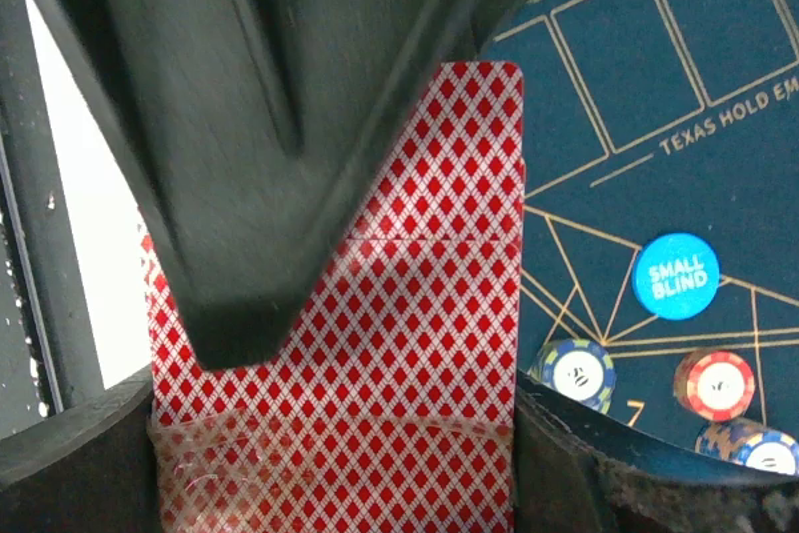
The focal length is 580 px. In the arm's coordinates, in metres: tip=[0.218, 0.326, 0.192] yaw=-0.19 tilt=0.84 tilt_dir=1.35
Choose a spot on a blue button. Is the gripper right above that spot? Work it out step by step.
Blue button: at (678, 265)
Spot straight below the gripper: (329, 353)
Gap right in the picture ≈ 0.206 m
Gap up in the picture ≈ 0.020 m
Picture right, in the arm's axes = (cos(yaw), sin(yaw)) = (cos(-0.19), sin(-0.19)) = (0.982, -0.189)
Picture up, in the arm's axes = (-sin(yaw), cos(yaw)) = (0.189, 0.982)
Move = gap right × picture right + gap up × picture up = 0.206 × (0.982, -0.189) + 0.020 × (0.189, 0.982) = (0.206, -0.019) m
Target = tip + move = (0.218, 0.326) + (0.206, -0.019) = (0.424, 0.307) m
Distance to move = √(0.206² + (-0.019)²) = 0.207 m
Lined up (within 0.02 m)? 0.207 ≥ 0.02, so no
